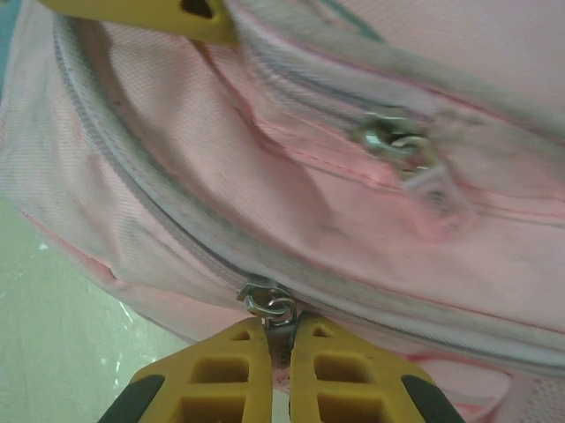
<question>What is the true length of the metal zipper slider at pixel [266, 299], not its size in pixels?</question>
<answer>I make the metal zipper slider at pixel [266, 299] about 0.015 m.</answer>
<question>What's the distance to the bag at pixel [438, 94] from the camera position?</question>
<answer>About 0.058 m.</answer>
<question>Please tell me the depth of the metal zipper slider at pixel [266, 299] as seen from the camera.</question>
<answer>Around 0.085 m.</answer>
